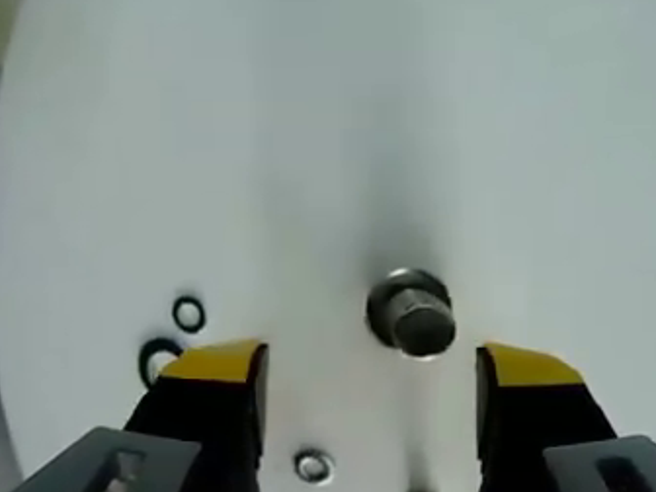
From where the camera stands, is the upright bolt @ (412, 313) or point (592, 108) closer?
The upright bolt @ (412, 313).
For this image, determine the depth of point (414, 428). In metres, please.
0.179 meters.
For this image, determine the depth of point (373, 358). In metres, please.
0.183 meters.
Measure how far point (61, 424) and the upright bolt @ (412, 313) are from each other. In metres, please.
0.231 meters.
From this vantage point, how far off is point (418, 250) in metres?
0.182 meters.
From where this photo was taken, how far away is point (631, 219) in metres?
0.169 meters.
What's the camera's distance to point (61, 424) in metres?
0.203 meters.
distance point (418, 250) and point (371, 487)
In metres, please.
0.120 meters.
